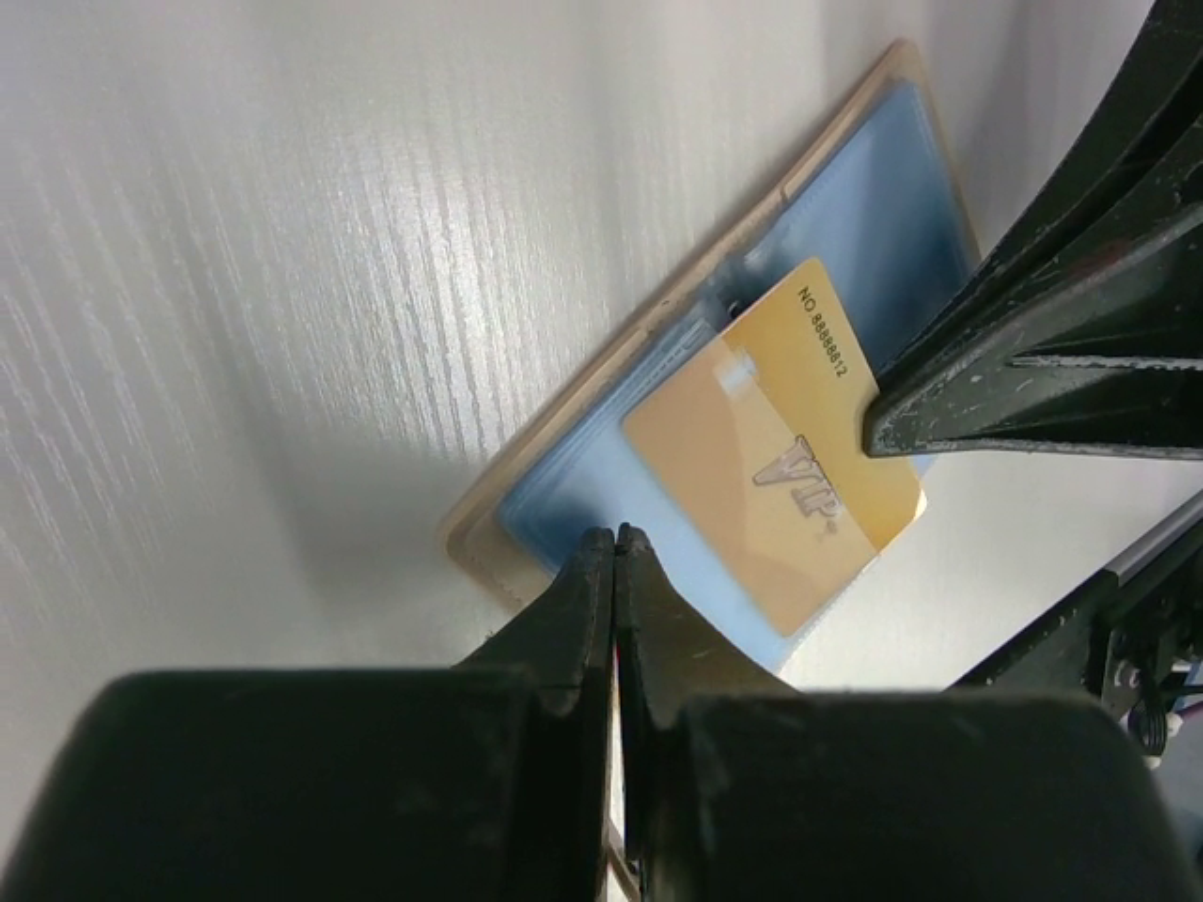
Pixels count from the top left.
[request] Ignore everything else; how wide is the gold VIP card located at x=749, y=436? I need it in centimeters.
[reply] 5.5 centimeters
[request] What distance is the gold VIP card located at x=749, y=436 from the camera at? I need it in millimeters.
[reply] 163 millimeters
